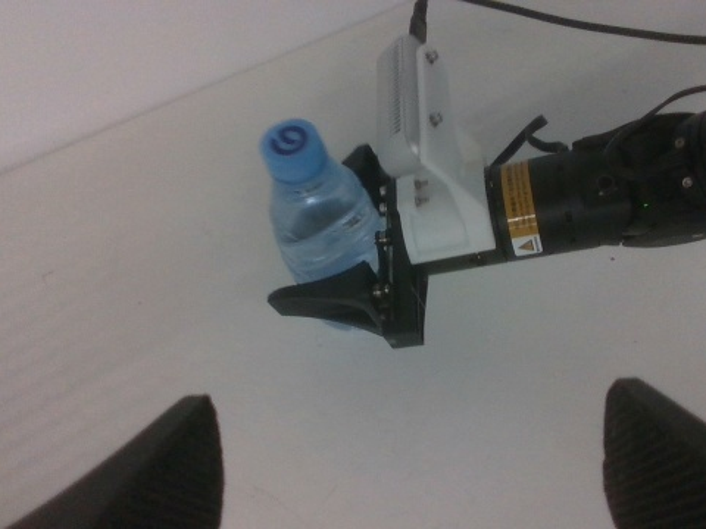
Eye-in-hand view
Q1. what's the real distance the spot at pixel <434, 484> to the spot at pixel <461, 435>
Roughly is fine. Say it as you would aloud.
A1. Thirty-five millimetres

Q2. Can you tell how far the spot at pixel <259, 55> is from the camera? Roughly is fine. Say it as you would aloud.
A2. Six hundred twenty-four millimetres

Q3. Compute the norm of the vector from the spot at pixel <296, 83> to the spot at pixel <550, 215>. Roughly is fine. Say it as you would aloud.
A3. Three hundred fifty-six millimetres

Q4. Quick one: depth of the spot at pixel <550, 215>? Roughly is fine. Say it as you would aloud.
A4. Three hundred thirty-five millimetres

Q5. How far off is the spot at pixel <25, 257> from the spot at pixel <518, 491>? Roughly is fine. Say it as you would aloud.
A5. Three hundred ninety-six millimetres

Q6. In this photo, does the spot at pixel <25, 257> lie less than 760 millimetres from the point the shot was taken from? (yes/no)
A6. Yes

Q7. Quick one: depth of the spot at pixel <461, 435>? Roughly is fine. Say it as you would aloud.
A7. Four hundred fifteen millimetres

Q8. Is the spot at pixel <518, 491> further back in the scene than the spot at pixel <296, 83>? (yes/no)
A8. No

